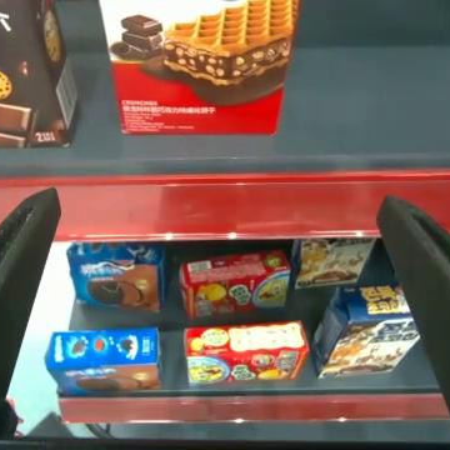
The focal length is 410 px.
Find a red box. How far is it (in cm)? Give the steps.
Position in the image: (240, 351)
Edge pixels: (187, 357), (308, 349)
Size in pixels = sqrt((308 - 187)^2 + (357 - 349)^2) = 121 px
True size: about 14.3 cm
Depth = focal length * true size / size in pixels = 410 * 14.3 / 121 = 48.5 cm
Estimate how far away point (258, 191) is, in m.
0.229
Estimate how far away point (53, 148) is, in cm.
24.6
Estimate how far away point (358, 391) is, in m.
0.509
